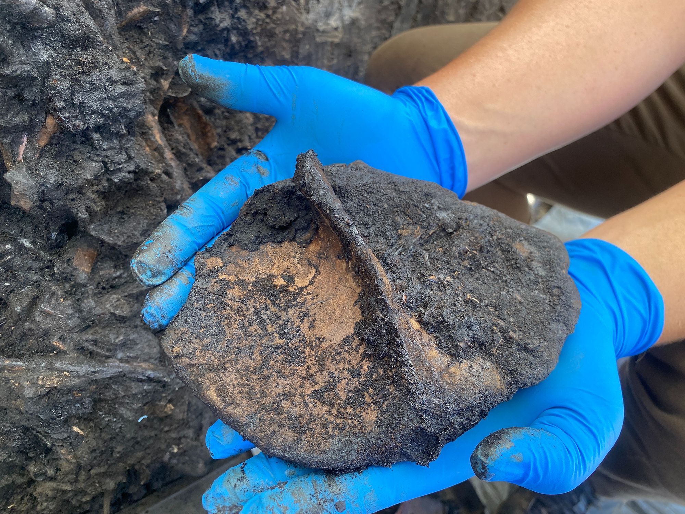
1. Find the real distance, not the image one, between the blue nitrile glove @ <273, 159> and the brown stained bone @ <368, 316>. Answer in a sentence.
The segment joining the blue nitrile glove @ <273, 159> and the brown stained bone @ <368, 316> has a length of 12.9 centimeters.
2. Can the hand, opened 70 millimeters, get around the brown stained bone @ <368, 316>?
No
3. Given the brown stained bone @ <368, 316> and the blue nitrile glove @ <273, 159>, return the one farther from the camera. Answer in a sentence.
Of the two, the brown stained bone @ <368, 316> and the blue nitrile glove @ <273, 159>, the farther is the blue nitrile glove.
